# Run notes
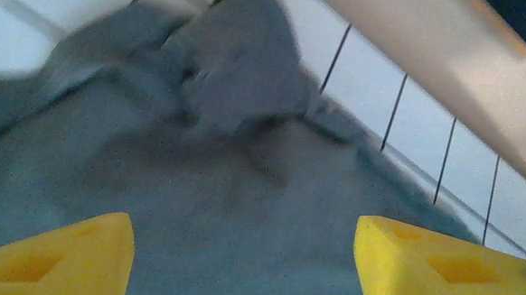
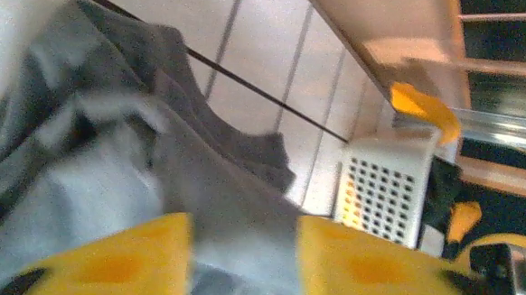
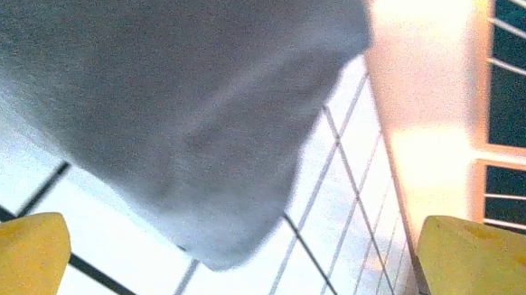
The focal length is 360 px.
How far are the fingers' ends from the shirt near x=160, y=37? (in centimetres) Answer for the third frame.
7.3 centimeters
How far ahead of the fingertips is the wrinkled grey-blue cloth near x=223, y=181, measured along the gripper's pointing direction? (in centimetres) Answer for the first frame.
14.6 centimeters
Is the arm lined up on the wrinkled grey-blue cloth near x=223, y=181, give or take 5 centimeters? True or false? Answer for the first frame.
False
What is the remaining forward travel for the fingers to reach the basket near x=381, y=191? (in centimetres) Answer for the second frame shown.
25.0 centimeters
